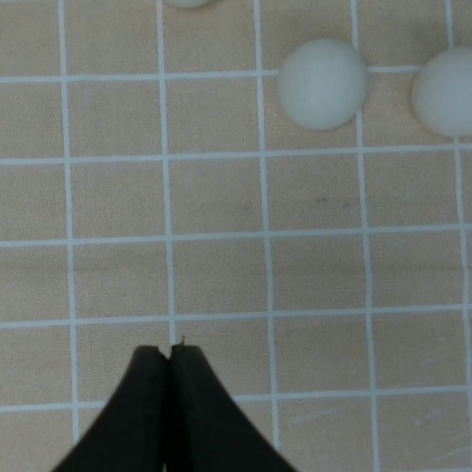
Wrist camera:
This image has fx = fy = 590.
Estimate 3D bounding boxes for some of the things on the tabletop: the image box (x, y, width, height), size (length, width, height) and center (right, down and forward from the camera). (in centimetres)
- white ball: [277, 39, 91, 91], [3.7, 3.6, 3.6], [3.5, -6.6, 28.0] cm

